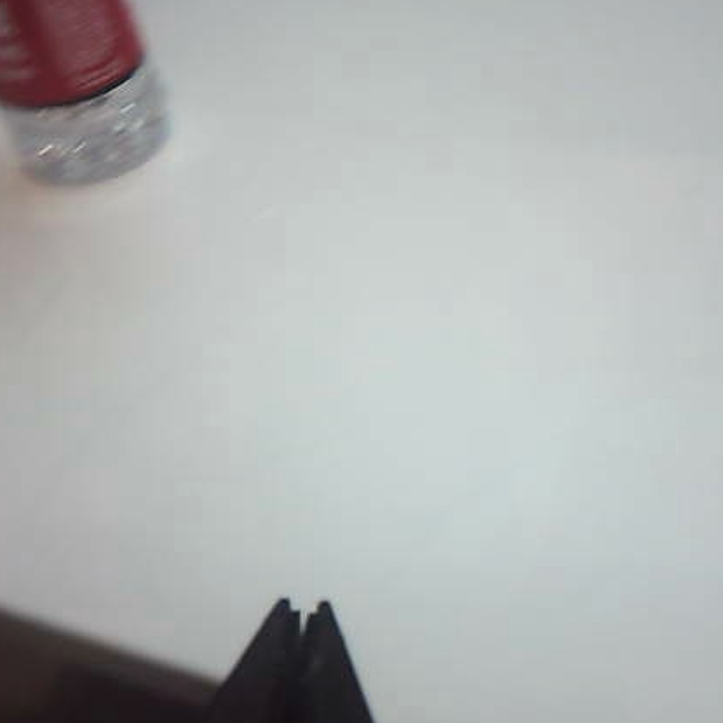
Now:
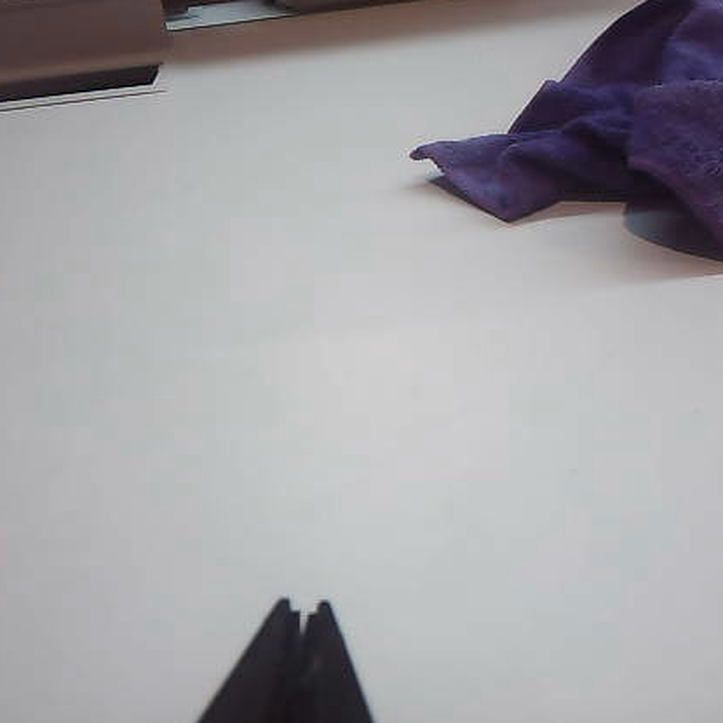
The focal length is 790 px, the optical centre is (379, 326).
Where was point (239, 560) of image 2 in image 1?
[692, 389]
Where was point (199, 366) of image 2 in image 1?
[635, 168]
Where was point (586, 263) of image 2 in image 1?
out of view
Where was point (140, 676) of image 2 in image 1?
[579, 476]
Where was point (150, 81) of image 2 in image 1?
out of view
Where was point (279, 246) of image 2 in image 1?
out of view
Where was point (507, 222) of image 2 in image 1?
out of view
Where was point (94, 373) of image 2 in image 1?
[514, 151]
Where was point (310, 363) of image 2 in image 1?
out of view
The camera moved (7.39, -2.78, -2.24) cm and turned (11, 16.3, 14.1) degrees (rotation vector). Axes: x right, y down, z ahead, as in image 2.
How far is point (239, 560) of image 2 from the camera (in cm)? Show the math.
Match in image 1: (692, 389)
Lens distortion: small
Corrected for the turn = (692, 389) rotated by (-11, -16.3, -14.1) degrees = (482, 486)
Parallax in x = 482 − 239 = 243 px
Pixels from centre = 482 − 379 = 103 px
Depth = (focal length × move right − pixels from centre × move ahead) / parallax = (790 × 7.39 − 103 × (-2.24)) / 243 = (5838.1 − (-230.72)) / 243 = 6068.82 / 243 = 25.0 cm
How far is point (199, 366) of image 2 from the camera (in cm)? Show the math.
Match in image 1: (635, 168)
Lens distortion: small
Corrected for the turn = (635, 168) rotated by (-11, -16.3, -14.1) degrees = (376, 298)
Parallax in x = 376 − 199 = 177 px
Pixels from centre = 376 − 379 = -3 px
Depth = (focal length × move right − pixels from centre × move ahead) / parallax = (790 × 7.39 − (-3) × (-2.24)) / 177 = (5838.1 − 6.72) / 177 = 5831.38 / 177 = 32.9 cm
